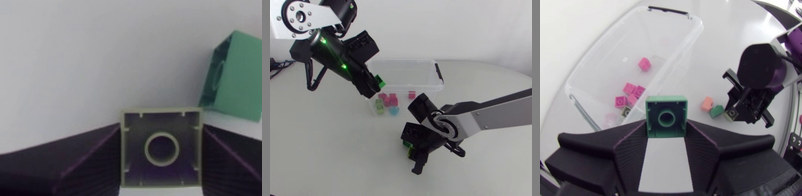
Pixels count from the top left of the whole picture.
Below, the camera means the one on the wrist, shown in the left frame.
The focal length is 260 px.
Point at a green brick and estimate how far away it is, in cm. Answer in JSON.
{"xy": [238, 74], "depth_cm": 9.4}
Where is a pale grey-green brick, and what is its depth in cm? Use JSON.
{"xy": [159, 148], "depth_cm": 9.2}
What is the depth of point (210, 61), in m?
0.12
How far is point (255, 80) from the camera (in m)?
0.09
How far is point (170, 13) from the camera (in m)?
0.13
